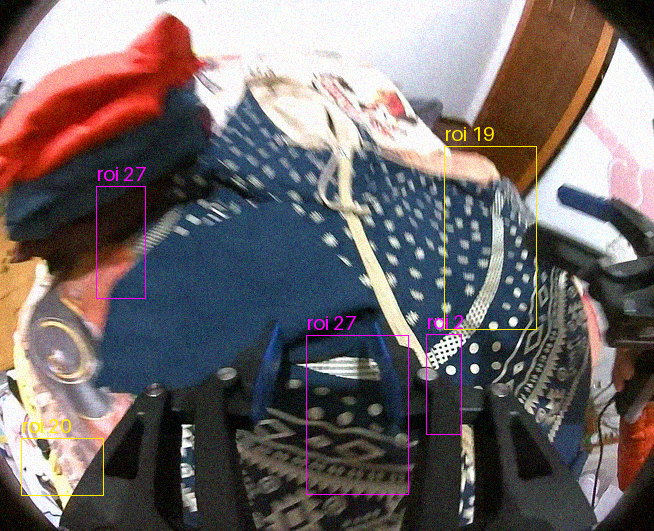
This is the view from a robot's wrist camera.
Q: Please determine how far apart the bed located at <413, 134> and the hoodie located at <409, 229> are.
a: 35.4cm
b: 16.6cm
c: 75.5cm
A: a
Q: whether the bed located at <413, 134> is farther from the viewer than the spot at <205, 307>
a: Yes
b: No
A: a
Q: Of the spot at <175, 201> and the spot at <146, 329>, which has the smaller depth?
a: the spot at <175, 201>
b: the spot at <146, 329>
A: b
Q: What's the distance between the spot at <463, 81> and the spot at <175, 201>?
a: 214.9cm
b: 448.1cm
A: a
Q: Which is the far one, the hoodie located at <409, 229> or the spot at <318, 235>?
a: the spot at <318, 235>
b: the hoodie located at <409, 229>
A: b
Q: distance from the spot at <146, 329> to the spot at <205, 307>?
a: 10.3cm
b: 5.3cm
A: b
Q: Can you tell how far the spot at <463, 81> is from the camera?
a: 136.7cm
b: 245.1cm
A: a
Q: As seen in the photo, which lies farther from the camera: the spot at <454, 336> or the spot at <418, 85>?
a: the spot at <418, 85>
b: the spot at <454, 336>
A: a
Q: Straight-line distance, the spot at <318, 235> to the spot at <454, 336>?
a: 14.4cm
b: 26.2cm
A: a
